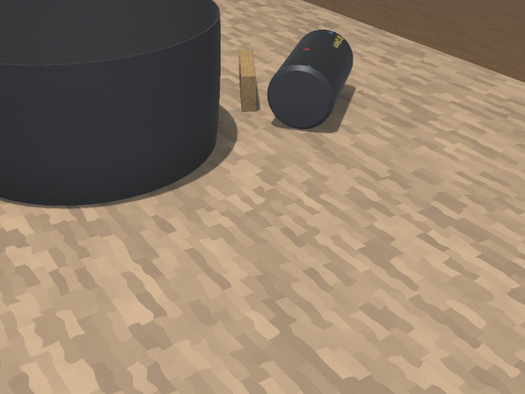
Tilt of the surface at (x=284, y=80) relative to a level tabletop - 90 degrees
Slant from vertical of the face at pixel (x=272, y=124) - 90 degrees
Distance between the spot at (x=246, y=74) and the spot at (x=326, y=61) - 8.4 centimeters
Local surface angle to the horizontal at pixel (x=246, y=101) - 90 degrees
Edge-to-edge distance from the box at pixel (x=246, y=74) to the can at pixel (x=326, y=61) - 2.0 centimeters
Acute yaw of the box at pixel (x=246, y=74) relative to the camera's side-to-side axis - 87 degrees
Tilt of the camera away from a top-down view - 58 degrees
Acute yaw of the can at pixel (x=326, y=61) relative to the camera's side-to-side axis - 74 degrees
